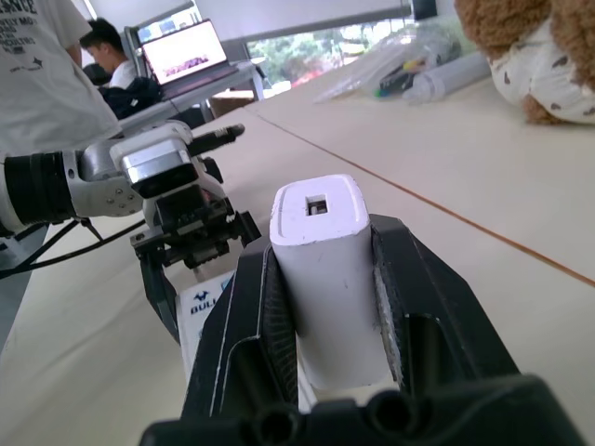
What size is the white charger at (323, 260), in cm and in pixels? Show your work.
Real size ≈ 5.5 cm
Opposite edges: (312, 179), (342, 389)
Size in the image = √((342 - 312)² + (389 - 179)²) = 212 px
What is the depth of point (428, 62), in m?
0.518
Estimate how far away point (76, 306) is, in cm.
35.3
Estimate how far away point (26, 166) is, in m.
0.287
